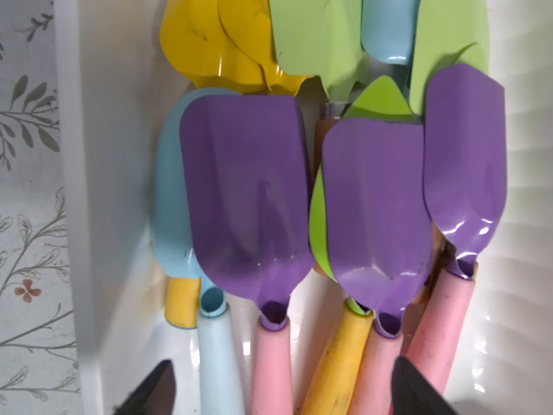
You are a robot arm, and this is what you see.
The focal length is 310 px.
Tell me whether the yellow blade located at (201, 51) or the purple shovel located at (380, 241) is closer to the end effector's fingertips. purple shovel
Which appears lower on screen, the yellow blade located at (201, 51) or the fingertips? the fingertips
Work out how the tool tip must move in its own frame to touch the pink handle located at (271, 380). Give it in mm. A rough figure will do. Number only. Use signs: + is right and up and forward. (-5, -56, +36)
